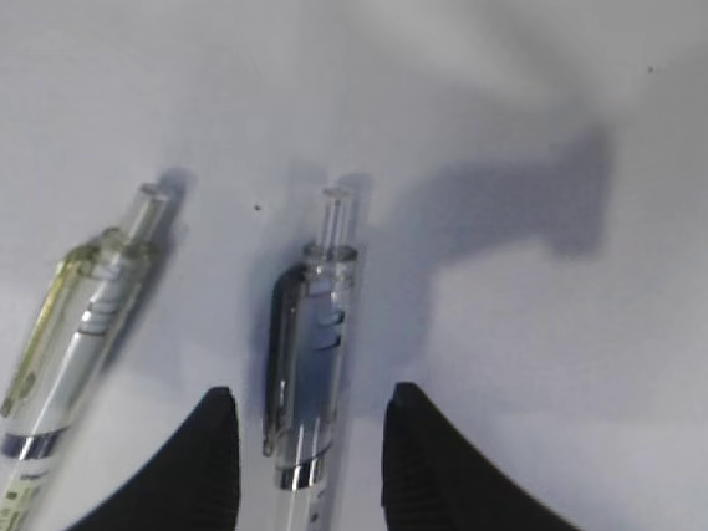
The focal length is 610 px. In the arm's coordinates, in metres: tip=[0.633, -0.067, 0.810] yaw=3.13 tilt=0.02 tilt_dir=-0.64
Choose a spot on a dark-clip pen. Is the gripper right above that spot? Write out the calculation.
Dark-clip pen: pixel (307, 387)
Going straight down, the gripper lands at: (306, 396)
Offset right in the image ≈ 0.001 m
Offset up in the image ≈ 0.002 m
Image right, in the arm's axes = (cos(yaw), sin(yaw)) = (cos(3.13), sin(3.13)) = (-1.000, 0.012)
Image up, in the arm's axes = (-sin(yaw), cos(yaw)) = (-0.012, -1.000)
Move = offset right × image right + offset up × image up = 0.001 × (-1.000, 0.012) + 0.002 × (-0.012, -1.000) = (-0.001, -0.002) m
Target = tip + move = (0.633, -0.067) + (-0.001, -0.002) = (0.632, -0.069) m
Distance to move = √((-0.001)² + (-0.002)²) = 0.002 m
Lined up (within 0.02 m)? 0.002 < 0.02, so yes
